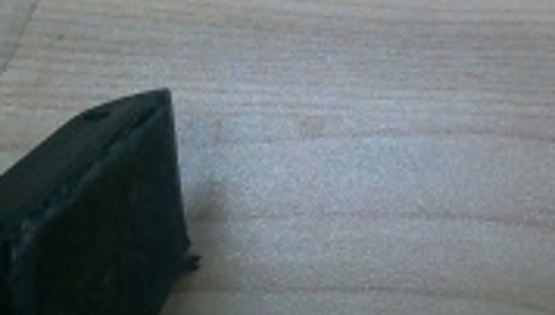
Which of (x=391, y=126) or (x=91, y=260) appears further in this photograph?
(x=391, y=126)

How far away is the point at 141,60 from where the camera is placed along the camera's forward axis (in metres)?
0.124

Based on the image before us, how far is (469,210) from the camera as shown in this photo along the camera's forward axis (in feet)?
0.340

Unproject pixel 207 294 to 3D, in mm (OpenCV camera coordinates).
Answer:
(-10, 20, 106)

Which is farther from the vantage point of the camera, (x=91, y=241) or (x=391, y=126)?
(x=391, y=126)

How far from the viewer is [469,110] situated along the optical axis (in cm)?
11.0

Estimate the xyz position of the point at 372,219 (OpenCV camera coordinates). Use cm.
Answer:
(1.5, 1.0, 10.6)

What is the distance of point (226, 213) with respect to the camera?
111 millimetres

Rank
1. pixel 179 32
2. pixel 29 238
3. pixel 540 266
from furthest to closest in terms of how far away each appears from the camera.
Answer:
pixel 179 32 > pixel 540 266 > pixel 29 238

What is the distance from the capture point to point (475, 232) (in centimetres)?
10.2

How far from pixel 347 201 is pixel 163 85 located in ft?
0.126

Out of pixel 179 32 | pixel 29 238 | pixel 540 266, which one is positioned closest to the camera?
pixel 29 238

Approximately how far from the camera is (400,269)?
0.102 metres

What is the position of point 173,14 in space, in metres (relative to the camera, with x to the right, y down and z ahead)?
(-0.018, -0.026, 0.127)

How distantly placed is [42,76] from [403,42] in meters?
0.063

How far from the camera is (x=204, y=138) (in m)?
0.116

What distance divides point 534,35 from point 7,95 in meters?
0.092

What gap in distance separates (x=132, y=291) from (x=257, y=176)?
3.6 cm

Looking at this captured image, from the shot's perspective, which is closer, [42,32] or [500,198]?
[500,198]

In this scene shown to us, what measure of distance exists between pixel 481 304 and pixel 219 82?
0.057m

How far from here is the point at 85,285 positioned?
0.236 ft

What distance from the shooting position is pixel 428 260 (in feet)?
0.335
